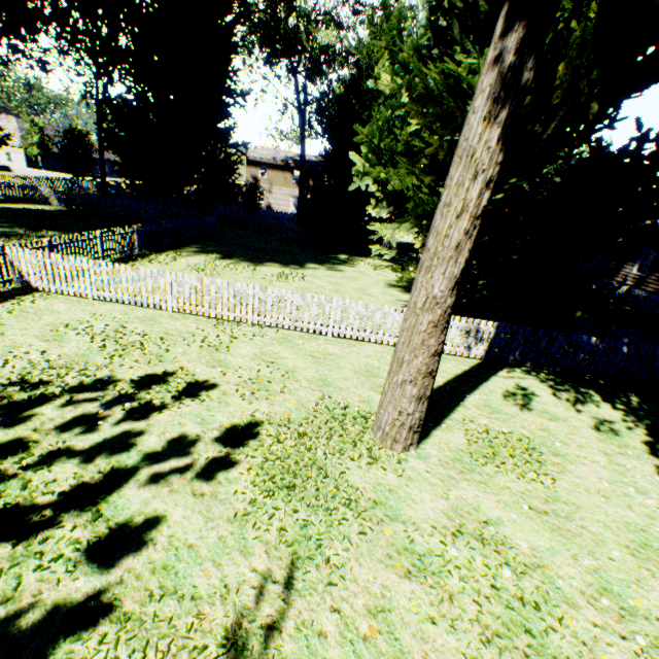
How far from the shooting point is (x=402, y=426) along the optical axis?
19.1ft

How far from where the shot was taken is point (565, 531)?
4.93 m

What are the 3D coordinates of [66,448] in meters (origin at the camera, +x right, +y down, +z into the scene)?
(-4.04, 1.83, 5.06)

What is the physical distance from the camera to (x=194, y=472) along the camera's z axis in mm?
4996

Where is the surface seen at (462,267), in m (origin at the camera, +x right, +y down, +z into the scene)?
(1.96, -0.92, 4.85)

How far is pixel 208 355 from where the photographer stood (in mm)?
8211

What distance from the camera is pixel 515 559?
14.5 feet

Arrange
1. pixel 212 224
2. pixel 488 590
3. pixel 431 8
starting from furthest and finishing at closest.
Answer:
pixel 212 224 → pixel 431 8 → pixel 488 590

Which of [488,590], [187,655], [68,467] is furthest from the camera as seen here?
[68,467]

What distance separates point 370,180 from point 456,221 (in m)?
9.78

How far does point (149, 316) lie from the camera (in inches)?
386

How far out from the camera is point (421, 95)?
905cm

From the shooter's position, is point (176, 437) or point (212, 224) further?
point (212, 224)

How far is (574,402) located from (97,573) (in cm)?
1033

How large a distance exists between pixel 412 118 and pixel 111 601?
11.6 m

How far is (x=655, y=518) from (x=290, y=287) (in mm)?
12592

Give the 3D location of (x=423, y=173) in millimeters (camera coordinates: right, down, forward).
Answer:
(3098, -5130, 10836)

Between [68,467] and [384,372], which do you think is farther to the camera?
[384,372]

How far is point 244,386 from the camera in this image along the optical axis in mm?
7148

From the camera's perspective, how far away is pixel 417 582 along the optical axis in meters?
3.98

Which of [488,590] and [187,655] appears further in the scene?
[488,590]

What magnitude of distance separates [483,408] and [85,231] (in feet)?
79.0

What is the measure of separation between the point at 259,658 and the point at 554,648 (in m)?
3.14
